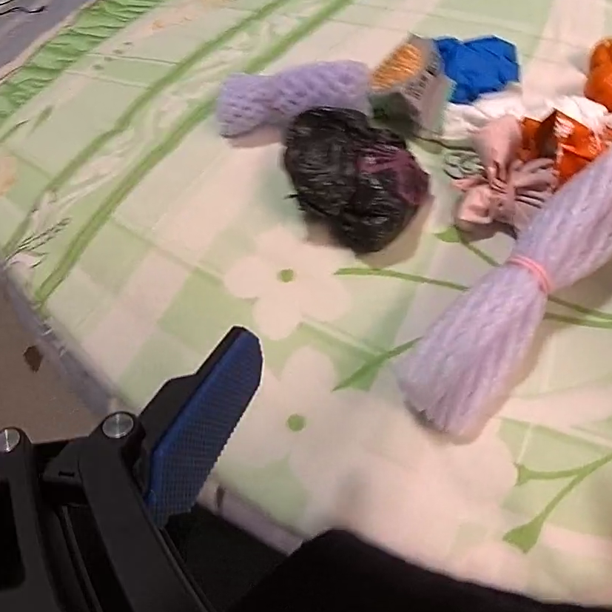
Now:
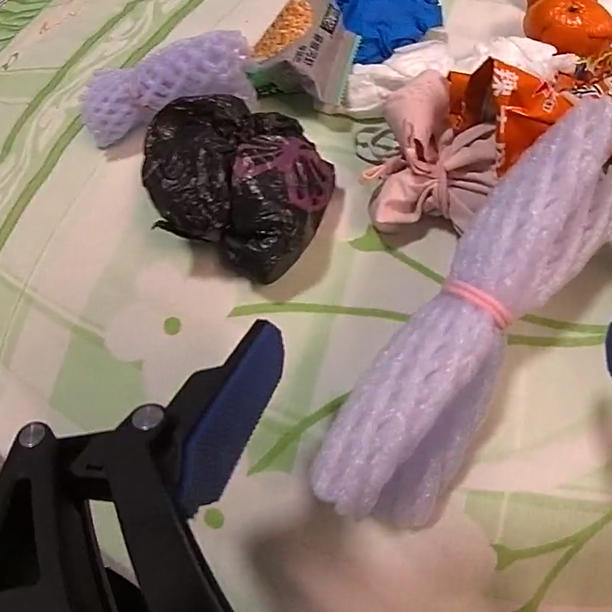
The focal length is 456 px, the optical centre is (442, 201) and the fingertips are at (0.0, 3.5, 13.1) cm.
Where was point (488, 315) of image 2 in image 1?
[535, 278]
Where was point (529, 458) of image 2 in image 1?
[552, 401]
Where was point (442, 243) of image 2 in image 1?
[504, 242]
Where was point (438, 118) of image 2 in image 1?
[512, 150]
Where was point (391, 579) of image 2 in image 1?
[430, 483]
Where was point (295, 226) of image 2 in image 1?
[400, 212]
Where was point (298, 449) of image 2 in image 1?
[378, 373]
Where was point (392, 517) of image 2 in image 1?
[445, 423]
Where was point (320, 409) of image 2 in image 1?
[399, 347]
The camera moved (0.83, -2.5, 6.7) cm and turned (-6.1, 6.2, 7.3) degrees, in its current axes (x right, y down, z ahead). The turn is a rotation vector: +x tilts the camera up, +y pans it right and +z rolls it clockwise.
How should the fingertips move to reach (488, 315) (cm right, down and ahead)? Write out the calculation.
Match in image 1: (535, 278)
Lens distortion: small
With the camera's turn undone = (535, 278) rotated by (6.1, -6.2, -7.3) degrees = (490, 219)
Disparity in y = 219 - 315 = -96 px
Pixels from centre = 219 - 201 = 18 px
Depth = (focal length · move down - pixels from centre · move ahead) / disparity = (456 · (-2.5) - 18 · 6.7) / (-96) = (-1140 - 120.6) / (-96) = -1260.6 / (-96) = 13.1 cm
Right of the camera = (x - centre x) · depth / focal length = (488 - 442) · 13.1 / 456 = 1.3 cm
Down from the camera = (y - centre y) · depth / focal length = (315 - 201) · 13.1 / 456 = 3.3 cm
From the fingertips = (right, down, depth) - fingertips = (1.3, 3.3, 13.1) - (0.0, 3.5, 13.1) = (1.3, -0.2, 0.0) cm
Is that point where the fingertips would close? yes
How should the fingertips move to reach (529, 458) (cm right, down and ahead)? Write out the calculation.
Match in image 1: (552, 401)
Lens distortion: too large to triangulate
Depth by eye ≈ 14.3 cm
Right of the camera ≈ 3.1 cm
Down from the camera ≈ 9.2 cm
From the fingertips = (right, down, depth) - fingertips = (3.1, 9.2, 14.3) - (0.0, 3.5, 13.1) = (3.1, 5.7, 1.2) cm
Is that point where the fingertips would close? no
